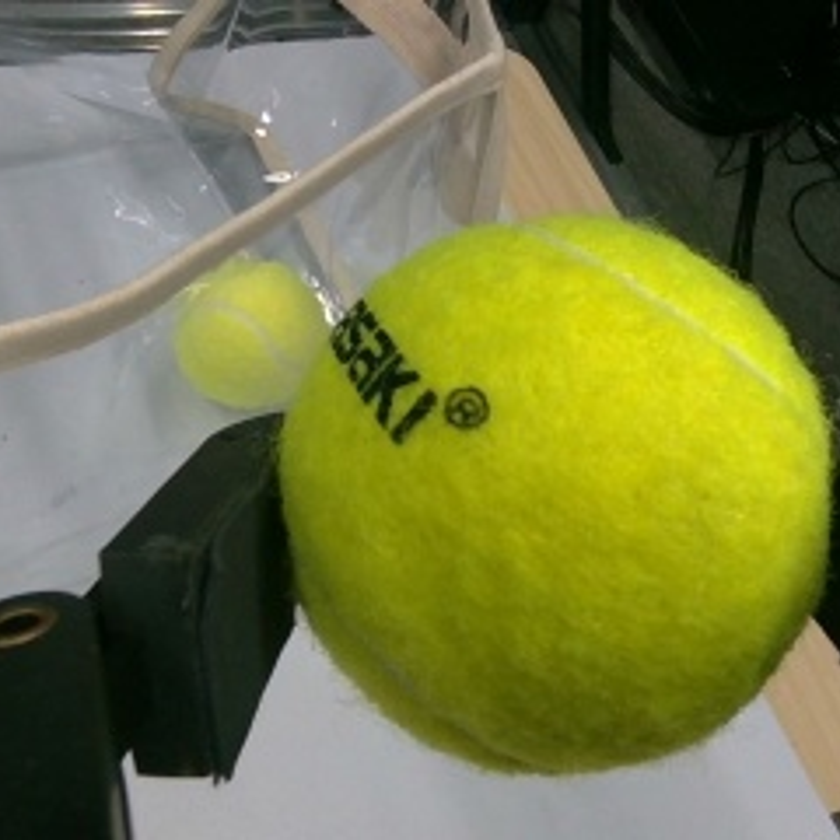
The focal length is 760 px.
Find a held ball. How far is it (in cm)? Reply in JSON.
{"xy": [554, 488], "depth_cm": 6.9}
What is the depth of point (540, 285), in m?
0.076
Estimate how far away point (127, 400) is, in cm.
34.2
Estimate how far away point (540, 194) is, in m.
0.505
